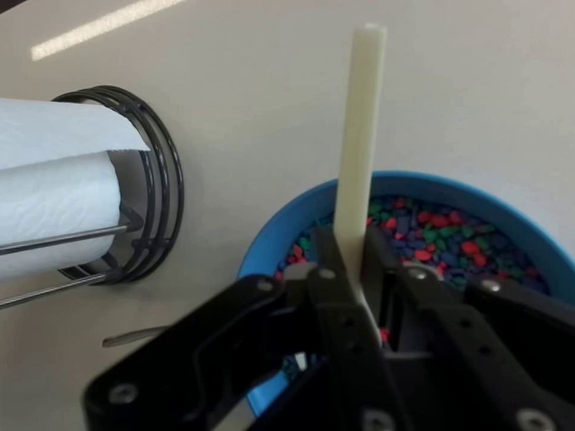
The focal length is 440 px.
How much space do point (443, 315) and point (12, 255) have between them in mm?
232

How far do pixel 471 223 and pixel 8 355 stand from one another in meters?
0.49

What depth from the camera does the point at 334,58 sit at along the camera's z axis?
0.887 ft

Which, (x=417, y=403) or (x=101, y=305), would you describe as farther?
(x=101, y=305)

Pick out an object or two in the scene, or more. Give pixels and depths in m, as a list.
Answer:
- white spoon (360, 126): 0.144 m

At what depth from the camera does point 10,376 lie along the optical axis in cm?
46.5

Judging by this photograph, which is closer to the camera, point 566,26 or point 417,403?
point 417,403

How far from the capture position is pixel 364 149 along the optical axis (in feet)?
0.48

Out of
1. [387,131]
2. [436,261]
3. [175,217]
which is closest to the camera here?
[436,261]

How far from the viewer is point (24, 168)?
235mm

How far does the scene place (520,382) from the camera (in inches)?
3.12

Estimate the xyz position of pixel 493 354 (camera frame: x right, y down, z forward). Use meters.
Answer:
(0.041, 0.028, 0.090)

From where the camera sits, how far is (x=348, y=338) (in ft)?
0.30

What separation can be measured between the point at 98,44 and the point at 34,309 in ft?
0.88

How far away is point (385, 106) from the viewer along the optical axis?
261 millimetres

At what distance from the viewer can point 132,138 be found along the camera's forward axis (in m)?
0.28

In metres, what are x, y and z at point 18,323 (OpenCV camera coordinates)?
(-0.282, 0.114, 0.447)

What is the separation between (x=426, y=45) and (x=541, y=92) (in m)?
0.06
